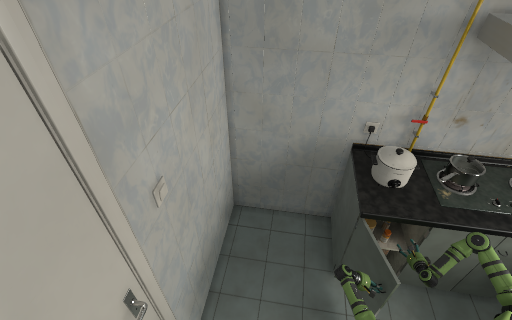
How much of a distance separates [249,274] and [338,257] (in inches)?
26.25

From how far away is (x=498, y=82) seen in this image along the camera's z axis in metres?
1.516

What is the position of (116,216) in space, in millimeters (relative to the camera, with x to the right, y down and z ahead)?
(-396, 160, 783)

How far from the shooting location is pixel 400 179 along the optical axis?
5.196ft

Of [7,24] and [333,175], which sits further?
[333,175]

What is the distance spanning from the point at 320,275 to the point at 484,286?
1.037 meters

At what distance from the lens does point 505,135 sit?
170.7 cm

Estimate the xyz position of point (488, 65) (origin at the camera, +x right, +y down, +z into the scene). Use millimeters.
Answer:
(1238, -503, 1469)

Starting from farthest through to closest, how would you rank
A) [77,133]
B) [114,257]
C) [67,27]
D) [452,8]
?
[452,8] > [114,257] > [77,133] > [67,27]

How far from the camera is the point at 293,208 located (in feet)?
8.132

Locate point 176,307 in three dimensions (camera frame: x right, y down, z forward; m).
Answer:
(-0.390, 0.724, 1.354)

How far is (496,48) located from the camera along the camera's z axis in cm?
124.0

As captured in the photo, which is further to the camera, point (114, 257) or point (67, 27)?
point (114, 257)

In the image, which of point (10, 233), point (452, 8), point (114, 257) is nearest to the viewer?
point (10, 233)

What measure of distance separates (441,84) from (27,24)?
1.768m

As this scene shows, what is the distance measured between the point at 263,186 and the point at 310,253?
0.657 metres

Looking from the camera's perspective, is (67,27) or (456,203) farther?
(456,203)

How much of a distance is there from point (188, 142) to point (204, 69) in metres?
0.389

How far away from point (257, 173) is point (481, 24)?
5.326ft

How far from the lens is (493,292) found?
181.7cm

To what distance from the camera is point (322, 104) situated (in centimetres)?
177.2

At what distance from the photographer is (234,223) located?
2.420m

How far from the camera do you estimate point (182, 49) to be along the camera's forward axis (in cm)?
109.5
